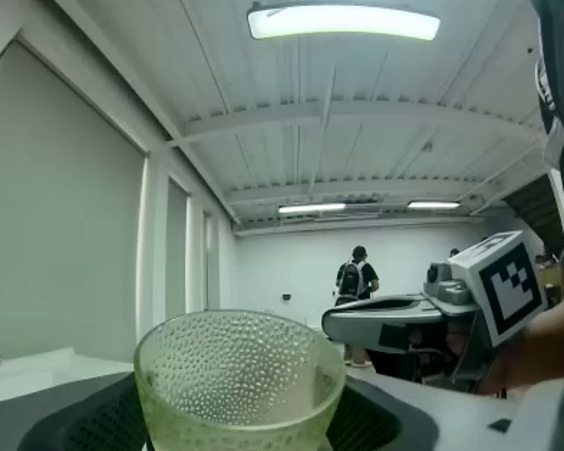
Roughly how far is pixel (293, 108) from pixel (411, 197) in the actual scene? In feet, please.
Around 11.7 feet
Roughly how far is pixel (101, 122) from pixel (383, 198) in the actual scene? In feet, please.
Around 15.9 feet
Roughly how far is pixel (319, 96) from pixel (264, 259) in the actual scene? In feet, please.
Around 10.9 feet
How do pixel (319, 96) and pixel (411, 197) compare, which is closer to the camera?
Pixel (319, 96)
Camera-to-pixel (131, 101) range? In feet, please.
Around 5.0 feet
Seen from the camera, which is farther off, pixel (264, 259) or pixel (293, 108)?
Pixel (264, 259)
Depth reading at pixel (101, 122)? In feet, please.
Around 4.4 feet
